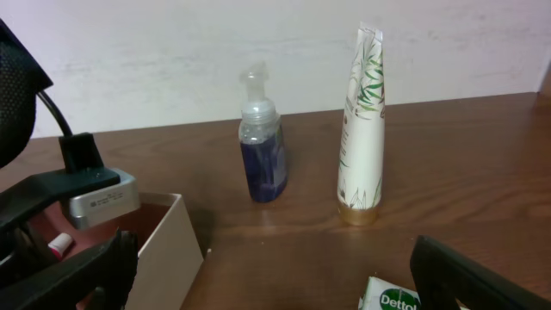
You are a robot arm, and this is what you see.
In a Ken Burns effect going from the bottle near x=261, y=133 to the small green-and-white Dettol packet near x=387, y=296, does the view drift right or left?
right
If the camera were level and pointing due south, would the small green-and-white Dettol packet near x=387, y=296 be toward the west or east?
west
